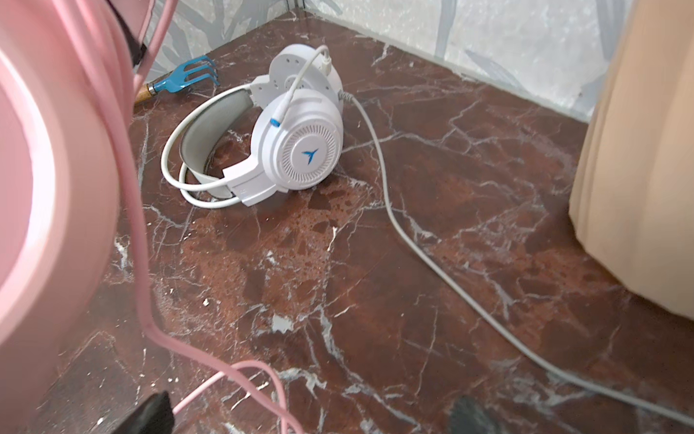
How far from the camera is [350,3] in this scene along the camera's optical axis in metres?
0.627

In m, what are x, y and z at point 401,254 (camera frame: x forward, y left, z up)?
(0.306, -0.047, -0.032)

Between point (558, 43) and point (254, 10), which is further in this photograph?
point (254, 10)

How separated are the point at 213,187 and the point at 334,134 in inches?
5.19

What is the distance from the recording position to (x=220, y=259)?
320mm

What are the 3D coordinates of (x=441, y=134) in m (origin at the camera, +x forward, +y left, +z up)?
(0.398, -0.106, 0.089)

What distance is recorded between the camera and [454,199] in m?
0.338

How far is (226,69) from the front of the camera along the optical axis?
57.2cm

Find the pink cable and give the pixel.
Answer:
(139, 239)

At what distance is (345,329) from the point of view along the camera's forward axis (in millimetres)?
268

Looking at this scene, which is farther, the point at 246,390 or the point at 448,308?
the point at 448,308

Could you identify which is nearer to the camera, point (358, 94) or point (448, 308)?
point (448, 308)

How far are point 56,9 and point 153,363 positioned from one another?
0.895ft

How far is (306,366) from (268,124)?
196 mm

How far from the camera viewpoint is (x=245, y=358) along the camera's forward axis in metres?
0.260

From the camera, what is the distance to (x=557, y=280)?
27.9 centimetres

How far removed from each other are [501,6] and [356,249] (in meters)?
0.343

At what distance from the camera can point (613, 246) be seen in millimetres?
257
